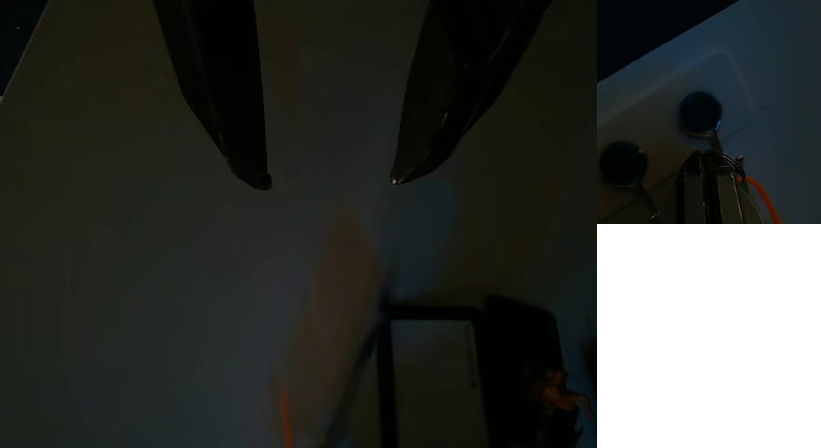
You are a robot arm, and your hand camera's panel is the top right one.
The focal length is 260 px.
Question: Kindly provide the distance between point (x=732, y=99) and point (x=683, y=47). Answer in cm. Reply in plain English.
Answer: From point (x=732, y=99) to point (x=683, y=47) it is 3.3 centimetres.

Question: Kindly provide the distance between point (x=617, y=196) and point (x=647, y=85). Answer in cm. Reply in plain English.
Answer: From point (x=617, y=196) to point (x=647, y=85) it is 5.0 centimetres.

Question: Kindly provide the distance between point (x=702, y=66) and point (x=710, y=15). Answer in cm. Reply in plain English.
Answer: From point (x=702, y=66) to point (x=710, y=15) it is 2.5 centimetres.

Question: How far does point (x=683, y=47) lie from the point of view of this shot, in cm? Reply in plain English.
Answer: Measured from the camera, point (x=683, y=47) is 12.2 centimetres away.

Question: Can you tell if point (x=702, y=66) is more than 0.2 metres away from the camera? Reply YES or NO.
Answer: NO.

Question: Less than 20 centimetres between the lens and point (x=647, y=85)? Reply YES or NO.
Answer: YES.

